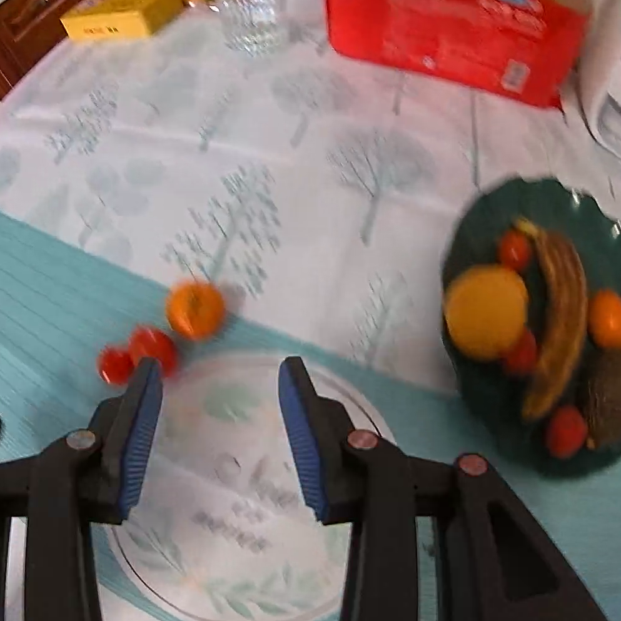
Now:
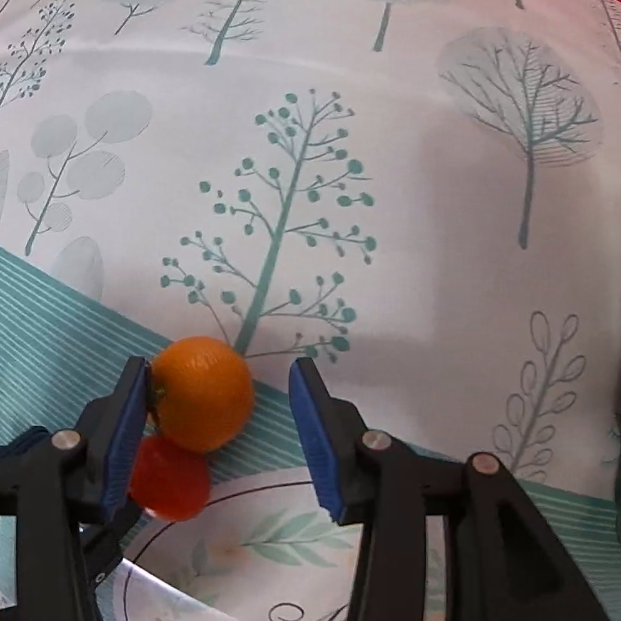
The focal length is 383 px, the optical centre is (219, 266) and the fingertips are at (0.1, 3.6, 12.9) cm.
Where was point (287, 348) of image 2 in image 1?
[231, 288]
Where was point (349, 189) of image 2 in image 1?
[267, 215]
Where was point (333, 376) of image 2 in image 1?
[254, 305]
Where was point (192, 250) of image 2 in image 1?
[183, 243]
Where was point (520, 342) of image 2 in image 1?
[362, 289]
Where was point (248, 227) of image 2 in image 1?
[213, 232]
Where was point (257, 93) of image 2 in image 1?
[225, 166]
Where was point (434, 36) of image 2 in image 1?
[330, 135]
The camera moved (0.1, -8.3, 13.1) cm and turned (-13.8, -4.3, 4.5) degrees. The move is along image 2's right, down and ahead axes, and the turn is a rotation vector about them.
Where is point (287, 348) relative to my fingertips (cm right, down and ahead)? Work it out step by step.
In image 1: (231, 288)
Lens distortion: small
With the camera's turn undone = (231, 288) rotated by (13.8, 4.3, -4.5) degrees = (258, 193)
Parallax in y = 193 - 348 = -155 px
Pixels from centre = 193 - 266 = -73 px
Depth = (focal length * move down - pixels from centre * move ahead) / parallax = (383 * (-8.3) - (-73) * 13.1) / (-155) = (-3178.9 - (-956.3)) / (-155) = -2222.6 / (-155) = 14.3 cm
Right of the camera = (x - centre x) * depth / focal length = (287 - 219) * 14.3 / 383 = 2.5 cm
Down from the camera = (y - centre y) * depth / focal length = (348 - 266) * 14.3 / 383 = 3.1 cm
Offset = (right, down, depth) - fingertips = (2.5, 3.1, 14.3) - (0.1, 3.6, 12.9) = (2.4, -0.5, 1.4) cm
Between the fingers? maybe
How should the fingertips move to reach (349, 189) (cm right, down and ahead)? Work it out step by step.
In image 1: (267, 215)
Lens distortion: small
With the camera's turn undone = (267, 215) rotated by (13.8, 4.3, -4.5) degrees = (293, 110)
Parallax in y = 110 - 189 = -79 px
Pixels from centre = 110 - 266 = -156 px
Depth = (focal length * move down - pixels from centre * move ahead) / parallax = (383 * (-8.3) - (-156) * 13.1) / (-79) = (-3178.9 - (-2043.6)) / (-79) = -1135.3 / (-79) = 14.4 cm
Right of the camera ~ 5.1 cm
Down from the camera ~ -3.1 cm
Offset = (right, down, depth) - fingertips = (5.1, -3.1, 14.4) - (0.1, 3.6, 12.9) = (5.0, -6.7, 1.5) cm
Between the fingers? no
